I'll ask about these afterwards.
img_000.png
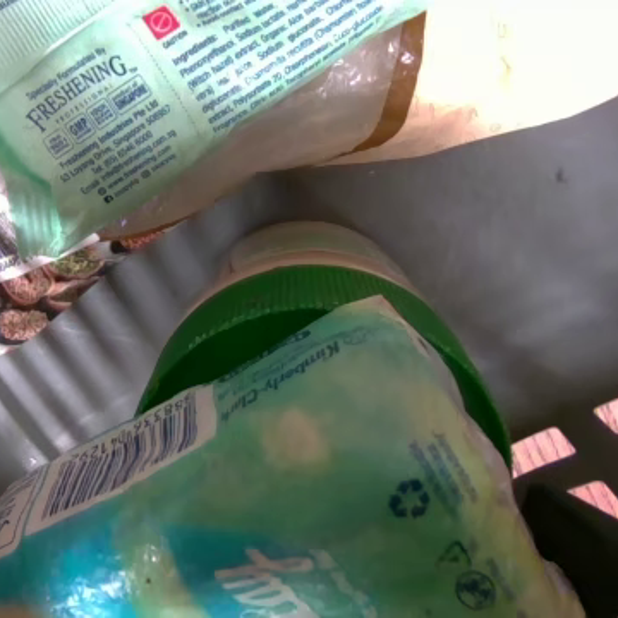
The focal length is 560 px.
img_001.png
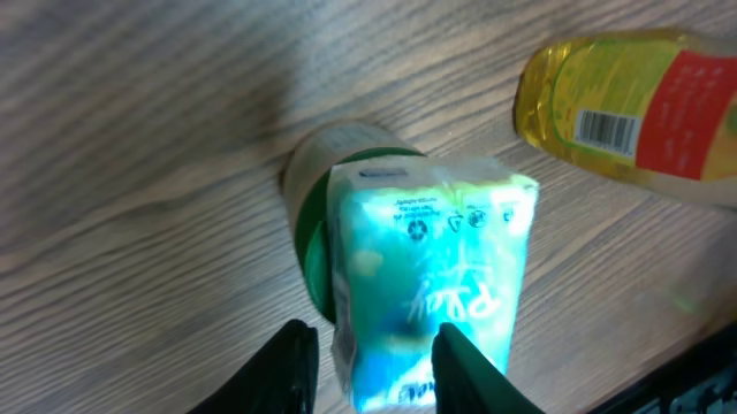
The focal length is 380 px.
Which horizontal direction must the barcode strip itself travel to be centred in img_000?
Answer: right
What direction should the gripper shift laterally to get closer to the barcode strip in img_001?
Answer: right
